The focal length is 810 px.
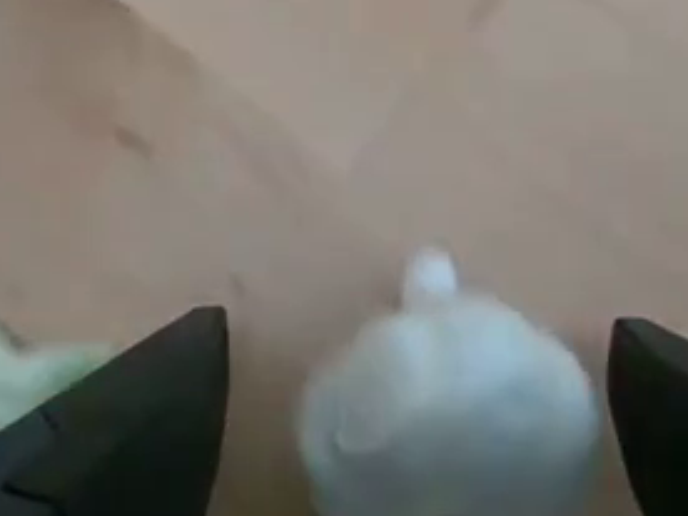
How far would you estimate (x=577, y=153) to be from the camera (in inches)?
4.78

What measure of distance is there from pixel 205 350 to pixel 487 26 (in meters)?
0.069

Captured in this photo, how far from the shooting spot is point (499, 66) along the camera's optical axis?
12.4 centimetres

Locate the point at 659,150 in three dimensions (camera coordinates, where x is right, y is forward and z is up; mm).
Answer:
(48, 121, 16)

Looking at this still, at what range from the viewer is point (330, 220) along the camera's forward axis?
0.398ft

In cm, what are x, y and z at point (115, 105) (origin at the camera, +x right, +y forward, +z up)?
(-3.5, 12.5, 2.4)

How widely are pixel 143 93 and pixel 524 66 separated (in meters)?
0.059

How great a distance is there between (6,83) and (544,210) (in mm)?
86

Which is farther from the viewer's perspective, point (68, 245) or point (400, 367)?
point (68, 245)

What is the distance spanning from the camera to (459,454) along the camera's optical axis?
8.5cm

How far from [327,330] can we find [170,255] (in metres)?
0.026

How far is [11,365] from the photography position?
4.26 inches

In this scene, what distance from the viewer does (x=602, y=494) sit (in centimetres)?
11.4

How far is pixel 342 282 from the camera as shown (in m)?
0.120

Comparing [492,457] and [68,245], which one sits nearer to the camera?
[492,457]

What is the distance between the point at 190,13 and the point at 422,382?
74 millimetres

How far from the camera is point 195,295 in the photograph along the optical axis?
4.73 inches

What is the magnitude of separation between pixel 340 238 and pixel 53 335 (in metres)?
0.044

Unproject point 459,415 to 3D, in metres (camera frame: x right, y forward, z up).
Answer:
(0.012, 0.085, -0.016)

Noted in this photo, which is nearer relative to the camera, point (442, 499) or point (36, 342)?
point (442, 499)

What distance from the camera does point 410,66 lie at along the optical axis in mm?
125
